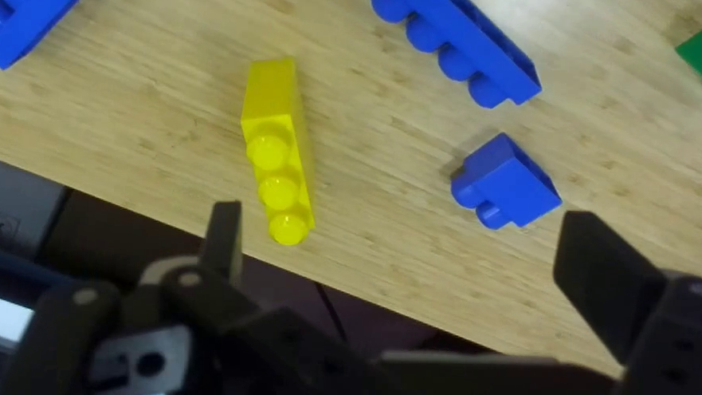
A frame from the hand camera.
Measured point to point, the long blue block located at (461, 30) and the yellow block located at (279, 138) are 5.1 inches apart.
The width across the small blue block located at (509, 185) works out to 2.7 inches.
